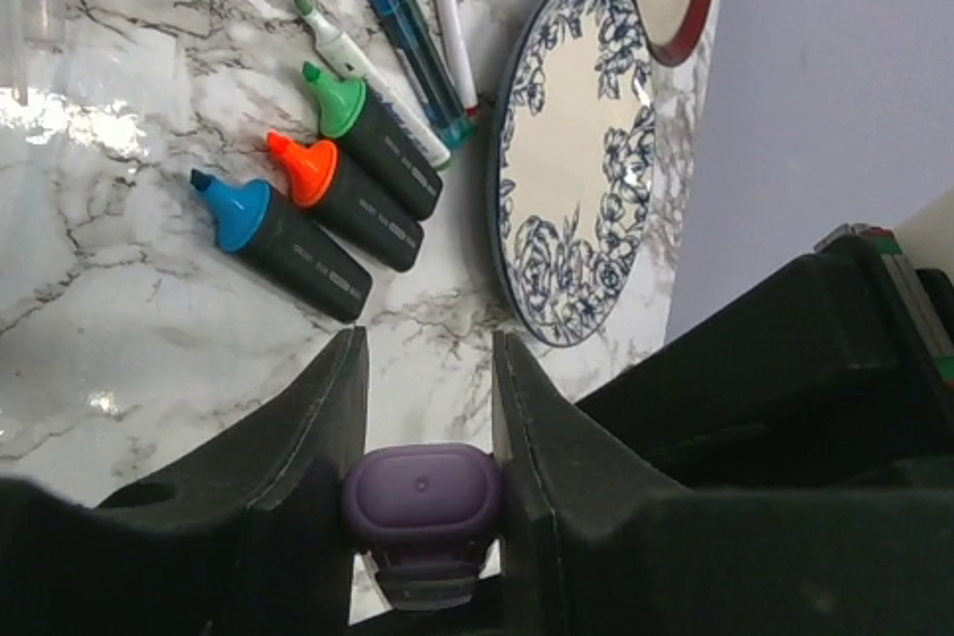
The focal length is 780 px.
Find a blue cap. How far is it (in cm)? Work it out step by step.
Location: (238, 208)
Edges: (222, 249), (231, 186)
Size in pixels = sqrt((231 - 222)^2 + (249 - 186)^2) = 64 px
Actual size ≈ 2.2 cm
Distance from the camera = focal length * actual size / size in pixels = 780 * 2.2 / 64 = 26.8 cm
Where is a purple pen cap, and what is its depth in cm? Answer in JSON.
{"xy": [417, 502], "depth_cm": 10.5}
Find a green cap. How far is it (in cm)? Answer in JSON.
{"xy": [338, 97], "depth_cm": 28.2}
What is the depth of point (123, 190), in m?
0.228
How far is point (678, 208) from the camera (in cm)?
68.9
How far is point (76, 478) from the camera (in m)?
0.228
